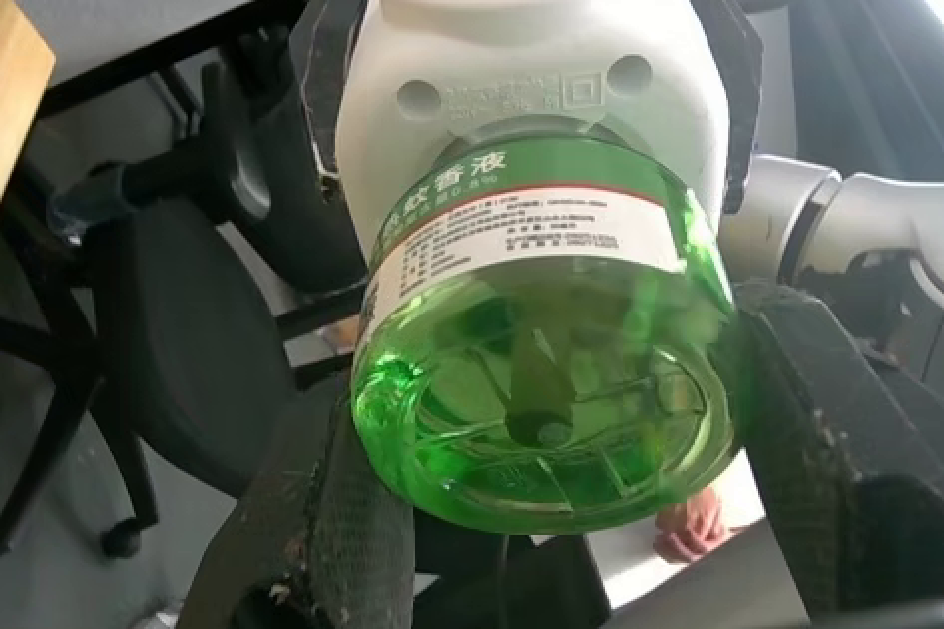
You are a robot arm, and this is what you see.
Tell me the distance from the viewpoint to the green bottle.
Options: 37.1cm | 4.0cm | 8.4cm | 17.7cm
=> 8.4cm
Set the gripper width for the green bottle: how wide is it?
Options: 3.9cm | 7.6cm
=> 3.9cm
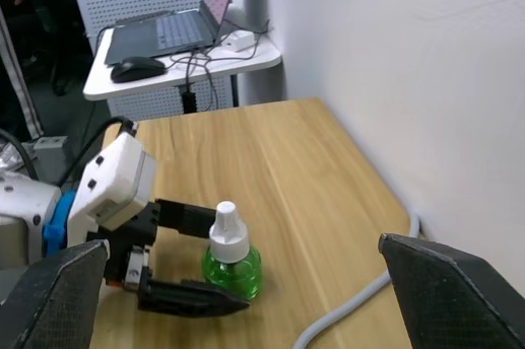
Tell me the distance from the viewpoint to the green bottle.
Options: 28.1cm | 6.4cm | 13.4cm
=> 28.1cm
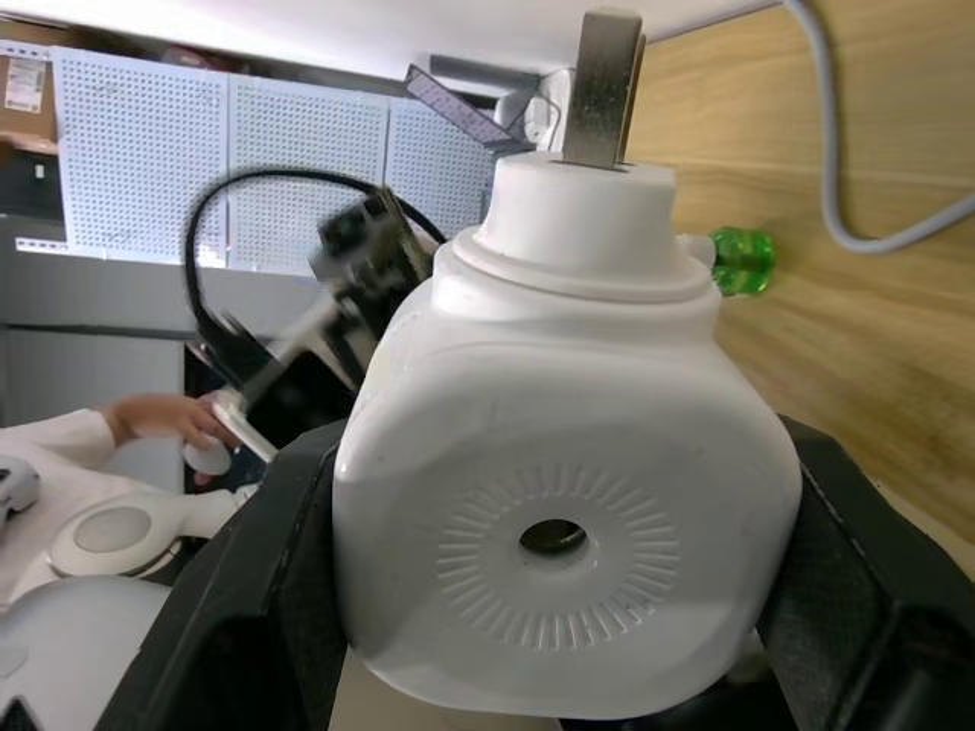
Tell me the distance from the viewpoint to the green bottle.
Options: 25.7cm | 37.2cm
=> 37.2cm
